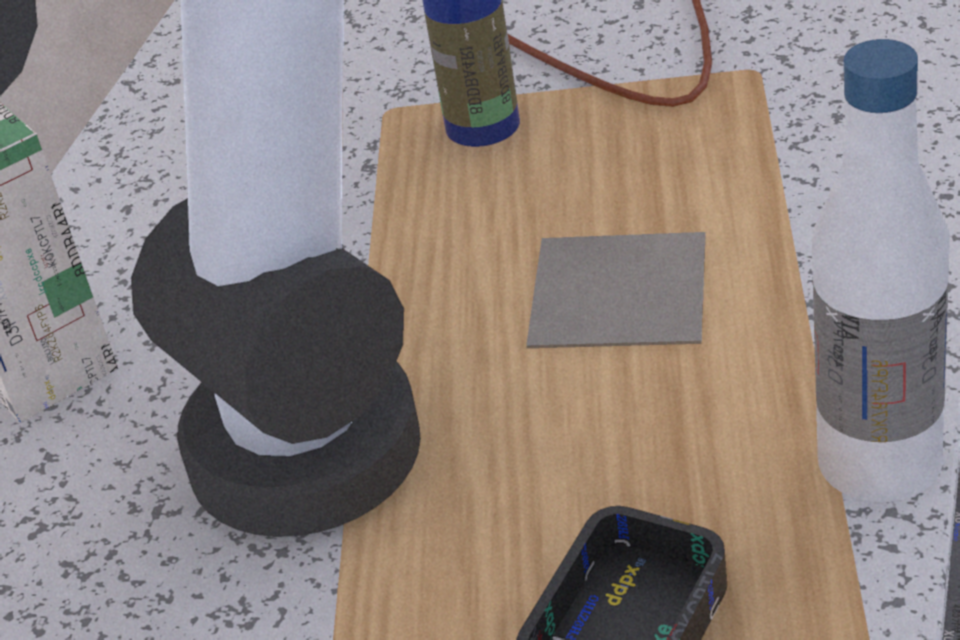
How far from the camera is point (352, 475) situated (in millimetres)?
909

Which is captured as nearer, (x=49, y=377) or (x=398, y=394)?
(x=398, y=394)

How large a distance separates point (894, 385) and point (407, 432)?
0.244 meters

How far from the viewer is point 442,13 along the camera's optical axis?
110.8 centimetres

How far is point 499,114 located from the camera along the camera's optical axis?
1.155 m

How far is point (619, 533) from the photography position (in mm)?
883

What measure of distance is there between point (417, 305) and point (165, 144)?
26.0 cm

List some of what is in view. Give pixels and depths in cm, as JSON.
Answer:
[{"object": "bottle", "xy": [880, 291], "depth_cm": 80.7}]

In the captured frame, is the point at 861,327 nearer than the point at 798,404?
Yes

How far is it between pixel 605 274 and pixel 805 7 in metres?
0.302

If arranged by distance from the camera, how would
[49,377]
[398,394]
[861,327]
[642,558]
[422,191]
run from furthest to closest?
1. [422,191]
2. [49,377]
3. [398,394]
4. [642,558]
5. [861,327]

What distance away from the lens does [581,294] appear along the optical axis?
1.037 m

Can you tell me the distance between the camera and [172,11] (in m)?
1.352

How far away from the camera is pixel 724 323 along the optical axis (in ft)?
3.299

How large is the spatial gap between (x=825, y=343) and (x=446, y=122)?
0.392m

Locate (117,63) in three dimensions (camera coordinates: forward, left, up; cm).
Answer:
(159.6, 31.1, 22.0)

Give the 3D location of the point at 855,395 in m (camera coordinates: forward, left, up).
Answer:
(0.852, -0.172, -0.035)

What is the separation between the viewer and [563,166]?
113.7 cm
